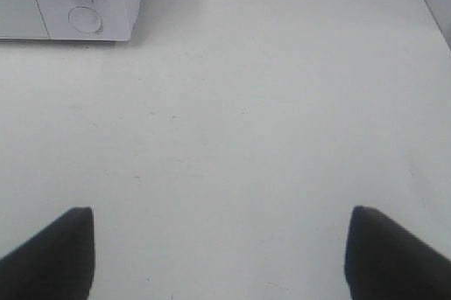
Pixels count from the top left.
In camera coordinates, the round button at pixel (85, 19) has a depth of 486 mm.
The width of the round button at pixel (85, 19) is 34 mm.
